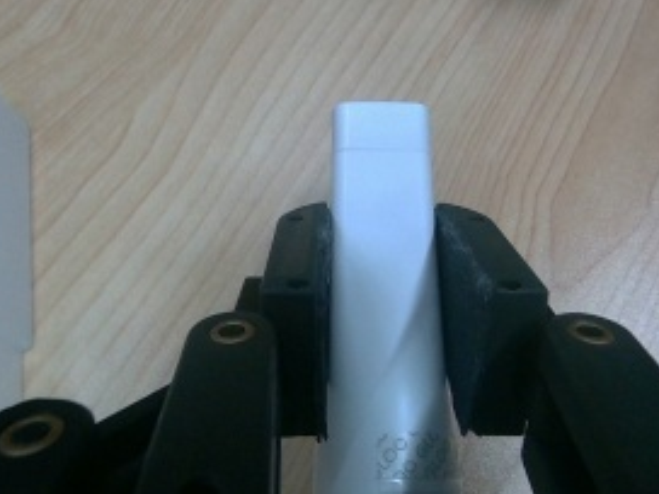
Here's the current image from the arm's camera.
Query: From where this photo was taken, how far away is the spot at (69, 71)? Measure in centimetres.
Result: 16.7 centimetres
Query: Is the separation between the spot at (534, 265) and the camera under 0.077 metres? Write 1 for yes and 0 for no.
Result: 0
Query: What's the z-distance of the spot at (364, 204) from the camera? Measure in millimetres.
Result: 101 millimetres
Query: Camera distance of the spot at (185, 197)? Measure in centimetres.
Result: 14.4 centimetres
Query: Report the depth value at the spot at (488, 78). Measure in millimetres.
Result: 153 millimetres
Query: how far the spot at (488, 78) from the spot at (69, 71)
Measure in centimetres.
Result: 13.2 centimetres
